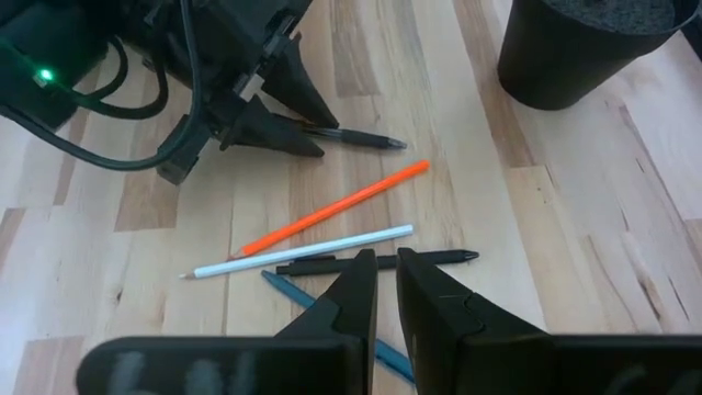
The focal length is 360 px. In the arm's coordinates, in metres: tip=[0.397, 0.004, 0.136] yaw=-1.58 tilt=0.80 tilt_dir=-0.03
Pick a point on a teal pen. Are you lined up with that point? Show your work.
Teal pen: at (388, 356)
Going straight down, the gripper lands at: (362, 319)
Error right in the picture ~ 0.016 m
Error up in the picture ~ -0.024 m
Picture right, in the arm's axes = (cos(yaw), sin(yaw)) = (cos(-1.58), sin(-1.58)) = (-0.009, -1.000)
Picture up, in the arm's axes = (-sin(yaw), cos(yaw)) = (1.000, -0.009)
Move = error right * picture right + error up * picture up = 0.016 * (-0.009, -1.000) + (-0.024) * (1.000, -0.009) = (-0.024, -0.016) m
New position = tip + move = (0.397, 0.004) + (-0.024, -0.016) = (0.373, -0.012) m
Length of the move = sqrt((-0.024)**2 + (-0.016)**2) = 0.029 m
Lined up (within 0.02 m)? 0.029 >= 0.02, so no
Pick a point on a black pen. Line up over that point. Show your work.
Black pen: at (308, 267)
Going straight down, the gripper lands at: (362, 319)
Error right in the picture ~ -0.038 m
Error up in the picture ~ 0.035 m
Picture right, in the arm's axes = (cos(yaw), sin(yaw)) = (cos(-1.58), sin(-1.58)) = (-0.009, -1.000)
Picture up, in the arm's axes = (-sin(yaw), cos(yaw)) = (1.000, -0.009)
Move = error right * picture right + error up * picture up = -0.038 * (-0.009, -1.000) + 0.035 * (1.000, -0.009) = (0.035, 0.038) m
New position = tip + move = (0.397, 0.004) + (0.035, 0.038) = (0.432, 0.042) m
Length of the move = sqrt(0.035**2 + 0.038**2) = 0.052 m
Lined up before moving (within 0.02 m)? 0.052 >= 0.02, so no
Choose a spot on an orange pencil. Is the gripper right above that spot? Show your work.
Orange pencil: at (420, 166)
Going straight down, the gripper lands at: (362, 319)
Error right in the picture ~ 0.049 m
Error up in the picture ~ 0.118 m
Picture right, in the arm's axes = (cos(yaw), sin(yaw)) = (cos(-1.58), sin(-1.58)) = (-0.009, -1.000)
Picture up, in the arm's axes = (-sin(yaw), cos(yaw)) = (1.000, -0.009)
Move = error right * picture right + error up * picture up = 0.049 * (-0.009, -1.000) + 0.118 * (1.000, -0.009) = (0.118, -0.050) m
New position = tip + move = (0.397, 0.004) + (0.118, -0.050) = (0.515, -0.046) m
Length of the move = sqrt(0.118**2 + (-0.050)**2) = 0.128 m
Lined up (within 0.02 m)? 0.128 >= 0.02, so no
